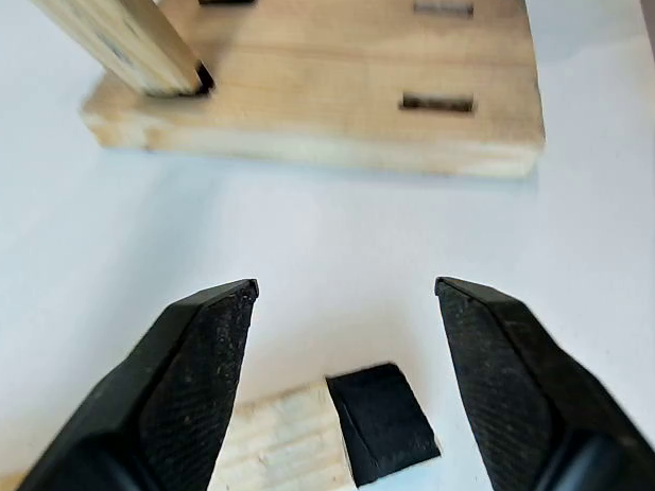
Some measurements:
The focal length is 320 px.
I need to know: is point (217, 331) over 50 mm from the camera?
Yep

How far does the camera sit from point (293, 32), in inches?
7.6 in

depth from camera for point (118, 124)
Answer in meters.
0.175 m

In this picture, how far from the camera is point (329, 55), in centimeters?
18.1 cm

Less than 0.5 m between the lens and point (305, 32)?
Yep

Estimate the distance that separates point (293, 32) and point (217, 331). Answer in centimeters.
18.3 cm

